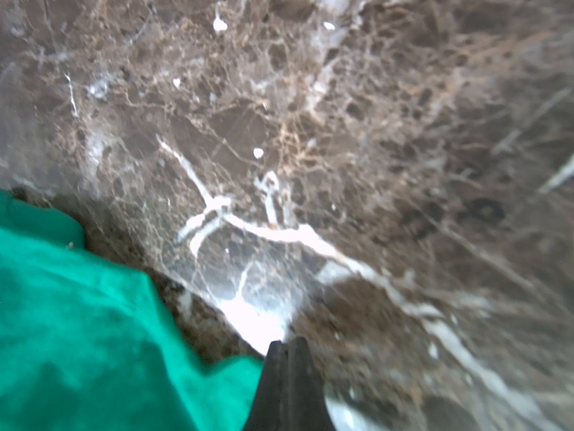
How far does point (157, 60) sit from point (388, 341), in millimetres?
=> ~155mm
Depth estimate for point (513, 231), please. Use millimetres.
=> It's 75mm away.
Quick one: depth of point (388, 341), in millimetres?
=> That's 88mm.
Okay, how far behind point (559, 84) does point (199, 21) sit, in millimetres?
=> Roughly 40mm.
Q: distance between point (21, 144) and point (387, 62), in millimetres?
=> Looks like 224mm.
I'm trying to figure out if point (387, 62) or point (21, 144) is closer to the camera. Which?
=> Pretty sure it's point (387, 62).
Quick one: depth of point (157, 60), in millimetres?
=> Somewhere near 119mm.
